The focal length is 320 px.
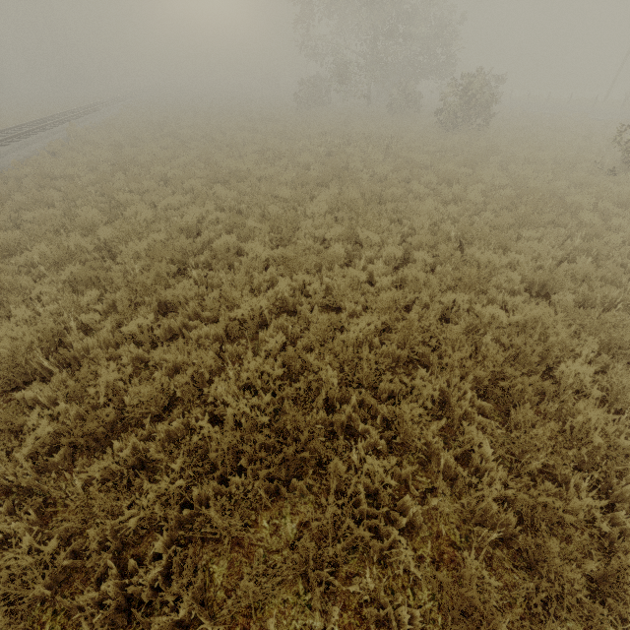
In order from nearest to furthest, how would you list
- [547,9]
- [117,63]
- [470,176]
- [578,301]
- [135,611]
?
[135,611], [578,301], [470,176], [547,9], [117,63]

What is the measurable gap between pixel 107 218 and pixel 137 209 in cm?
107

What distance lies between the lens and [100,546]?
2889 mm

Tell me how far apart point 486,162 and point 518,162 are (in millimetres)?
1144

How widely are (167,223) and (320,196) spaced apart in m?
4.31

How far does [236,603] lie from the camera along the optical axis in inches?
104

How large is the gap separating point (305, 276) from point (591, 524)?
4845mm

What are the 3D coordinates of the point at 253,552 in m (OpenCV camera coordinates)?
(-0.57, 2.21, 2.93)

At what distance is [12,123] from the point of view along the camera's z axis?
2339 centimetres

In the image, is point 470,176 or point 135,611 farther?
point 470,176

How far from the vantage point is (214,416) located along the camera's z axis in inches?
160

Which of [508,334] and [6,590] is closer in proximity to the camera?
[6,590]

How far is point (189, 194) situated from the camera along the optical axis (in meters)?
10.2

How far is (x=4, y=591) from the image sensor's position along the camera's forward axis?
2.44 meters

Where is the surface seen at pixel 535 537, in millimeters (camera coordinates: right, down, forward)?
(1889, 1915, 2705)

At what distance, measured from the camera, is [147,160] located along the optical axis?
13.7m

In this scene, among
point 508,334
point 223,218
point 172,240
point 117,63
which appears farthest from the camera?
point 117,63

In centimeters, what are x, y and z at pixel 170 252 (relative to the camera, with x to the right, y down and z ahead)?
(-302, -131, 659)

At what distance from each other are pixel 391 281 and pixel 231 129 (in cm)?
2046

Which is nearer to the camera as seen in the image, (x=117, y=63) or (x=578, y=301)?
(x=578, y=301)

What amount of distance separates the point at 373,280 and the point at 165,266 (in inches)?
161
